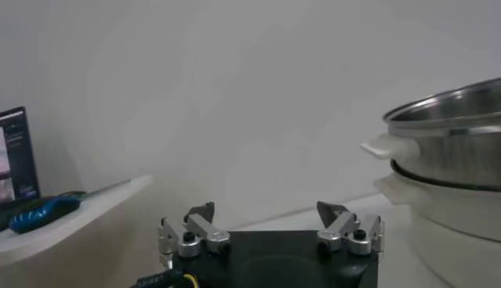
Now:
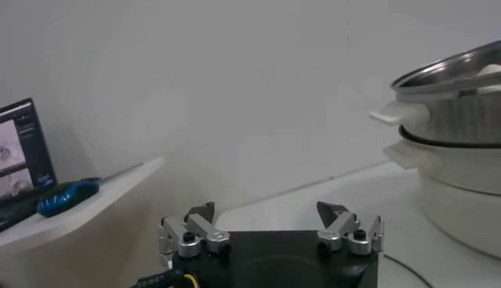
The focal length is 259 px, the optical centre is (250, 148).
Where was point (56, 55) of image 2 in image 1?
[54, 67]
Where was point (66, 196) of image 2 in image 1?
[43, 211]
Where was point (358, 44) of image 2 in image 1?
[354, 74]
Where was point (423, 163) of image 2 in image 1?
[413, 199]
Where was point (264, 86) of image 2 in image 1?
[259, 109]
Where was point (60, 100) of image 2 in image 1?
[53, 111]
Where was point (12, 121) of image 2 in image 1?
[1, 129]
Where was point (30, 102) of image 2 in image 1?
[22, 111]
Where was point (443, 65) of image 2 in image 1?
[434, 100]
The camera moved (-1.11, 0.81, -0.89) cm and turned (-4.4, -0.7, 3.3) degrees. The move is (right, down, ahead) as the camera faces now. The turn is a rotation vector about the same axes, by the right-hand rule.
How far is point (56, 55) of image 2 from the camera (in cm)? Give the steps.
Match in image 1: (54, 67)
Lens distortion: small
Without the rotation = (54, 67) rotated by (4.4, 0.7, -3.3) degrees = (49, 57)
Disparity in x = 49 − 56 = -7 px, too small to triangulate
Estimated depth ≈ 67.8 cm
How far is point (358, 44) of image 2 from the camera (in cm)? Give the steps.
Match in image 1: (354, 74)
Lens distortion: small
Without the rotation = (354, 74) rotated by (4.4, 0.7, -3.3) degrees = (355, 45)
Disparity in x = 355 − 358 = -3 px, too small to triangulate
Estimated depth ≈ 60.1 cm
